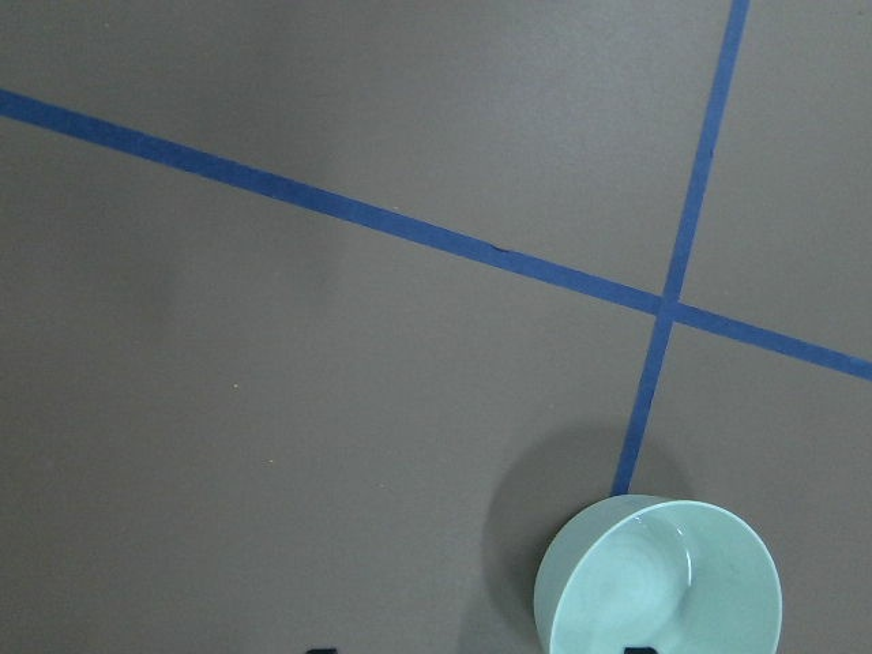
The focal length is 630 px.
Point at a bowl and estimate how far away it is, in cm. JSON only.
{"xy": [643, 575], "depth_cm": 32.8}
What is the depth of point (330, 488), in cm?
29.0
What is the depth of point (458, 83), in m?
0.29
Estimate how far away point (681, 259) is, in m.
0.32
